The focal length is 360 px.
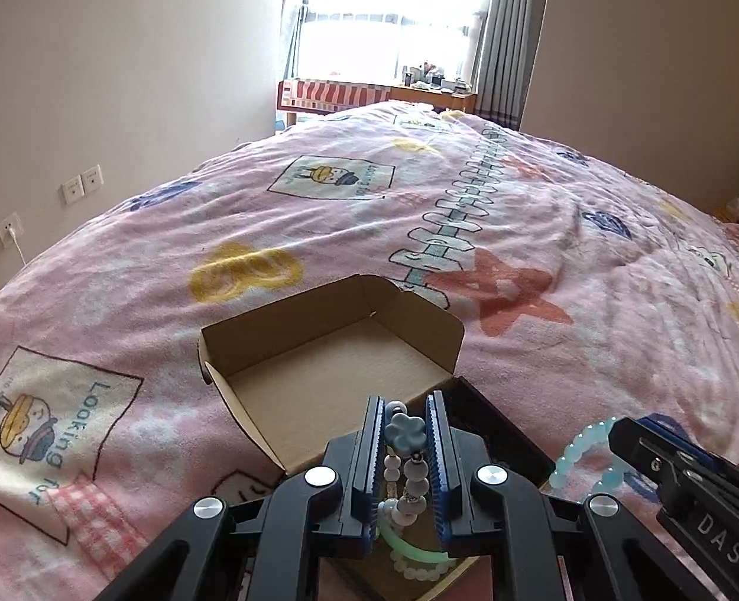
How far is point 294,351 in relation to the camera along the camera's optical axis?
277 millimetres

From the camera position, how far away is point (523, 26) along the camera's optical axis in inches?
65.62

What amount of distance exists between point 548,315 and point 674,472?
0.308 m

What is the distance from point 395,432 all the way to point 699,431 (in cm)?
37.9

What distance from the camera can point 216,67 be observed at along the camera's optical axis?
1.336m

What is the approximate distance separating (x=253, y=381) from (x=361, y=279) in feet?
0.425

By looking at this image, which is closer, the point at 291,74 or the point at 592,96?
the point at 592,96

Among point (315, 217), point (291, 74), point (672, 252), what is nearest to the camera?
point (315, 217)

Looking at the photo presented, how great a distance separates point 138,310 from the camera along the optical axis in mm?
313

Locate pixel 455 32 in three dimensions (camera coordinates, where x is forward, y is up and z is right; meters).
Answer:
(1.967, 1.876, 0.540)

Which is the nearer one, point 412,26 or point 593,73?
point 593,73

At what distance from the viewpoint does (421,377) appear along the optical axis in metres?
0.256

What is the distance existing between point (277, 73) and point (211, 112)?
0.526 meters

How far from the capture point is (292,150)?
0.683 metres

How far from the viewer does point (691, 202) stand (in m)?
1.304

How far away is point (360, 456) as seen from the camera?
8.6 cm

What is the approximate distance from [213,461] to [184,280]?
21.2cm

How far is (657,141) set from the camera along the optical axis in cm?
128.3

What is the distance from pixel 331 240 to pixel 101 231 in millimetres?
341

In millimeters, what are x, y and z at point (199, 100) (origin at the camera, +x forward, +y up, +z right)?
(1358, 919, -797)

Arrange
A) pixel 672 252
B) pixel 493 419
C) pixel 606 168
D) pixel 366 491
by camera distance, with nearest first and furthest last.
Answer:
pixel 366 491
pixel 493 419
pixel 672 252
pixel 606 168

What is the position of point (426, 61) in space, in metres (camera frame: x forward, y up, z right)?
(2.144, 1.698, 0.359)

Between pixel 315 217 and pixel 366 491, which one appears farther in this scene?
pixel 315 217
